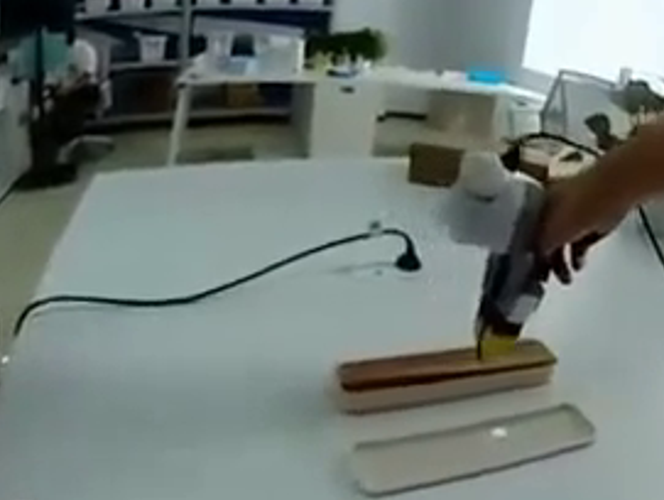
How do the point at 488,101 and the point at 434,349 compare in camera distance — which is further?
the point at 488,101

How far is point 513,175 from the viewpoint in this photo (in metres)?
0.395

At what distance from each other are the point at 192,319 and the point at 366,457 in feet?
0.932

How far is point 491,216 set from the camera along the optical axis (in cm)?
39.5

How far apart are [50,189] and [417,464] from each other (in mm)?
4008

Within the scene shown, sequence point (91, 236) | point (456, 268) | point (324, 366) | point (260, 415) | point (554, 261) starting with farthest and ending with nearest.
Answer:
point (91, 236) → point (456, 268) → point (324, 366) → point (260, 415) → point (554, 261)

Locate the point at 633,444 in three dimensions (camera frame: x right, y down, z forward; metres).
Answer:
(0.288, 0.186, 0.413)

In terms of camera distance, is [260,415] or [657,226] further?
[657,226]

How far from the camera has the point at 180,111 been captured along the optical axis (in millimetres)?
3281

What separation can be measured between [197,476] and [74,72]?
4.570 m

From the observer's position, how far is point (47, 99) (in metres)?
3.877

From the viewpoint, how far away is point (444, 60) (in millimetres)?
5809

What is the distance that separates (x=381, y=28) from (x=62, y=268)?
5.531m

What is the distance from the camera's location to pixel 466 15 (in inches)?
210.93

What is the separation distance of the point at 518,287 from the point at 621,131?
0.819 m

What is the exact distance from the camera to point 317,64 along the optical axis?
3401 mm

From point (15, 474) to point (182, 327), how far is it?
26.5 centimetres

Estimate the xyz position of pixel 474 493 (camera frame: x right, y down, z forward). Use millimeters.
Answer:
(110, 196, 373)

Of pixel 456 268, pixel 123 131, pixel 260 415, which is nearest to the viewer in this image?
pixel 260 415

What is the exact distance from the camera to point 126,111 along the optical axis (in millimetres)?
5337

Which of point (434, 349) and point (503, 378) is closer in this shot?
point (503, 378)

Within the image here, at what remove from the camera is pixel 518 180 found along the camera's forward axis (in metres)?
0.393

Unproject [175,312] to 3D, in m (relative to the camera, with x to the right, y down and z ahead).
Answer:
(-0.194, 0.072, 0.612)
